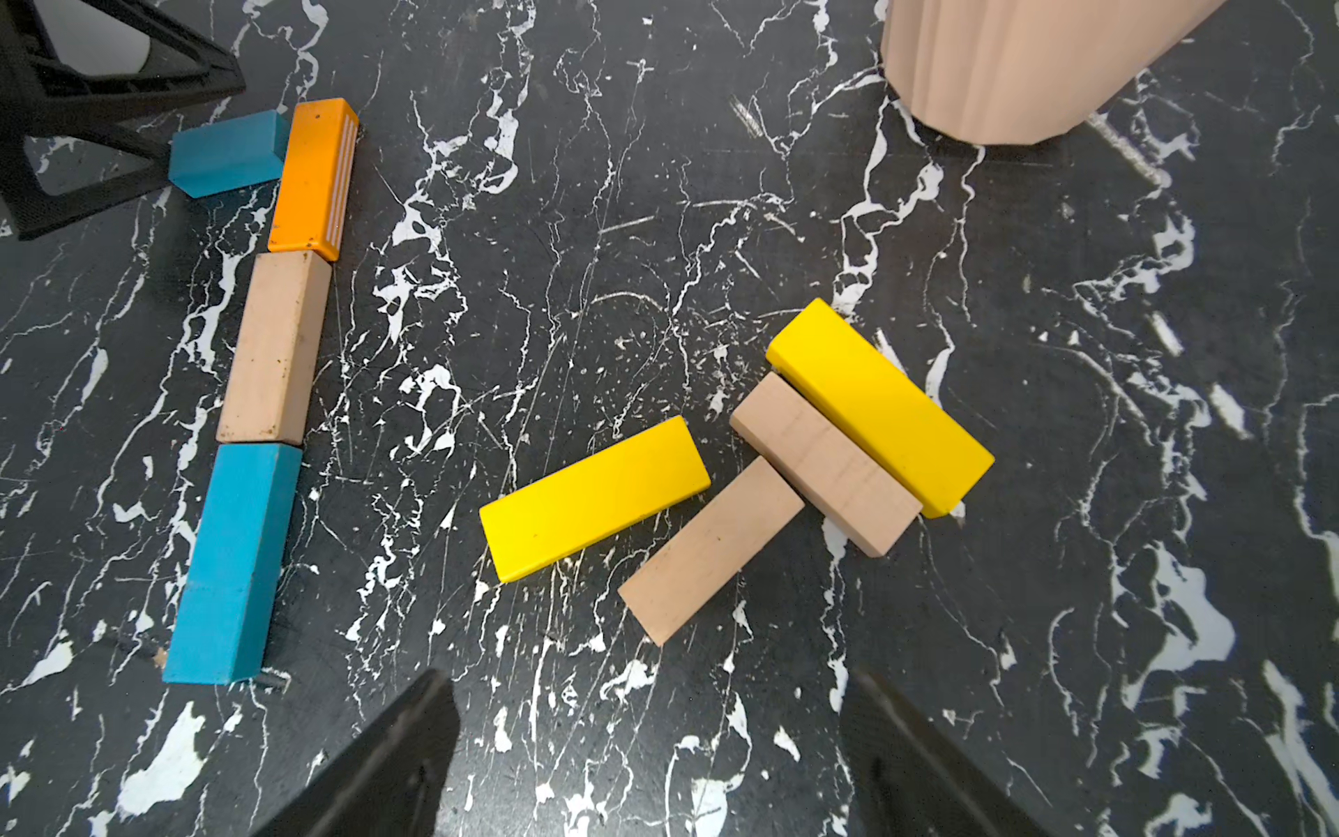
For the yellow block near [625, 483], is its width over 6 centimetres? No
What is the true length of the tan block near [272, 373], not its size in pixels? Roughly 8.9 centimetres
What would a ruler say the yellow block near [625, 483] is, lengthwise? Roughly 9.0 centimetres
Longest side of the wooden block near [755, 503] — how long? Roughly 7.5 centimetres
